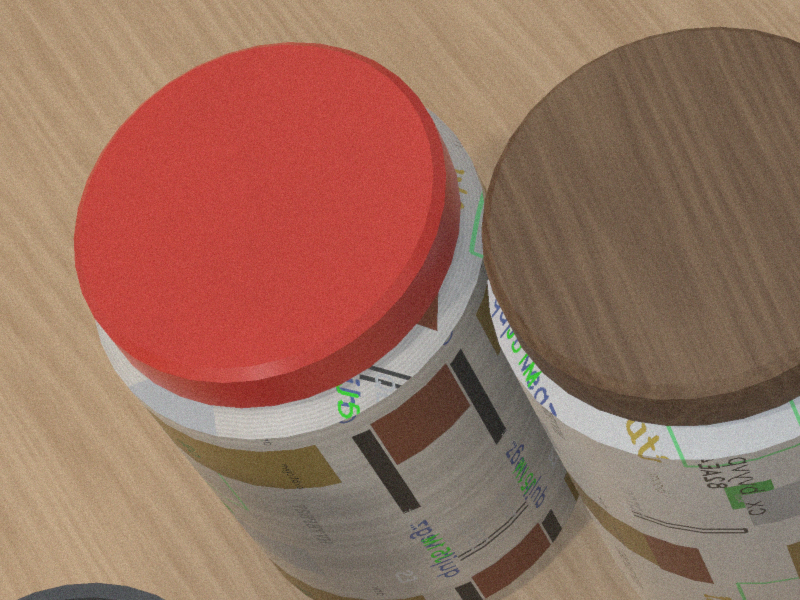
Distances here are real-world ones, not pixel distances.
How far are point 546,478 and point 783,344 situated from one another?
119mm

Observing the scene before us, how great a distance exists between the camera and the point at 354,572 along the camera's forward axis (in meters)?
0.562

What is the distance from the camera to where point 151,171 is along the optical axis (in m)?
0.518

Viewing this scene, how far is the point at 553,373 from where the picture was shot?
47.7 cm

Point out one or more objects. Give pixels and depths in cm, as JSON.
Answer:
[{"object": "jar", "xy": [321, 324], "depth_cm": 49.0}]

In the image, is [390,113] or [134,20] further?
[134,20]

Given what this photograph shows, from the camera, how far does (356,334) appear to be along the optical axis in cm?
48.9

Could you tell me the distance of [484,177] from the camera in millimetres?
643

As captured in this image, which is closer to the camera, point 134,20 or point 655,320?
point 655,320

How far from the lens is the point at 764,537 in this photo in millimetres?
505

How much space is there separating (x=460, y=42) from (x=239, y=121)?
157mm

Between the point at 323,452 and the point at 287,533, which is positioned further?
the point at 287,533

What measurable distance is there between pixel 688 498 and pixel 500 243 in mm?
60

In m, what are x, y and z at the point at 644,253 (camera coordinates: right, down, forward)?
(0.044, -0.008, 0.475)

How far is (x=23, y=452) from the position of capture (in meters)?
0.642

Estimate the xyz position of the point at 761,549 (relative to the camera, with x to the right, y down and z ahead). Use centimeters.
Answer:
(7.0, 4.8, 50.9)

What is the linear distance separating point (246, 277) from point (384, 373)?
0.105ft

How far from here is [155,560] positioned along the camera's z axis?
0.618 metres
